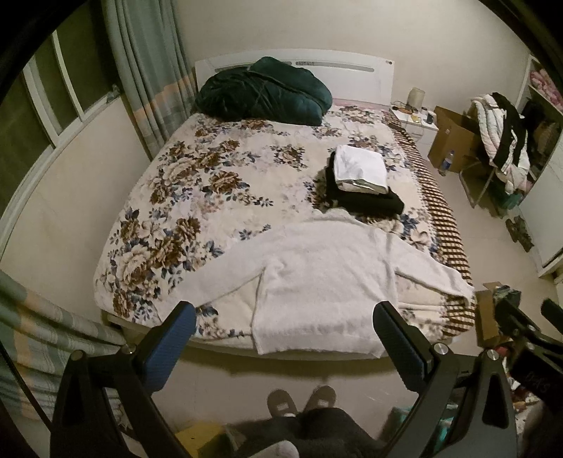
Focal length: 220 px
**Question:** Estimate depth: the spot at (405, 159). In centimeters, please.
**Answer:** 104.6 centimeters

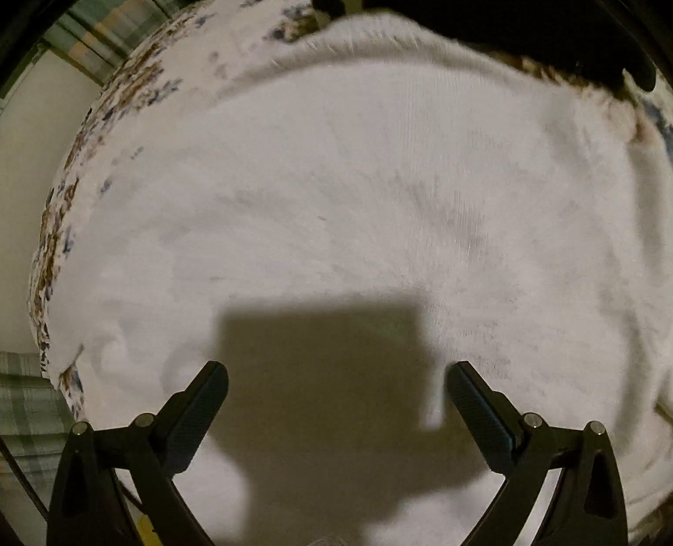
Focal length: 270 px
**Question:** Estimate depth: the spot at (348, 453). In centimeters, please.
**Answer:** 13.1 centimeters

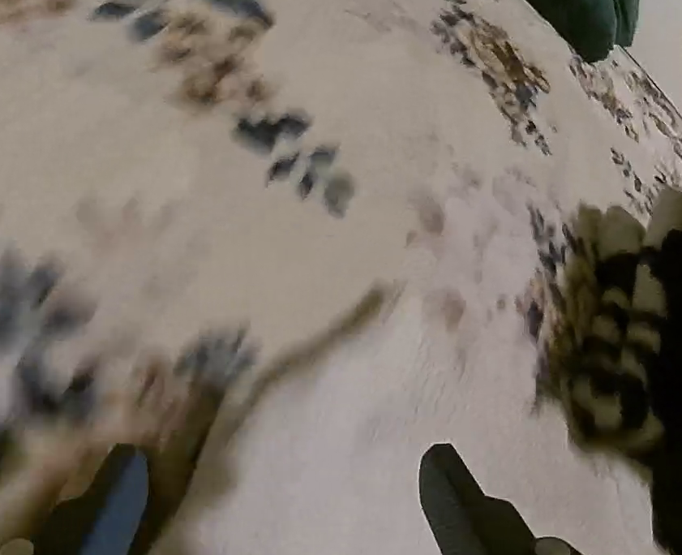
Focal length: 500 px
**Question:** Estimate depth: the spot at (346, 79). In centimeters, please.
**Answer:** 34.2 centimeters

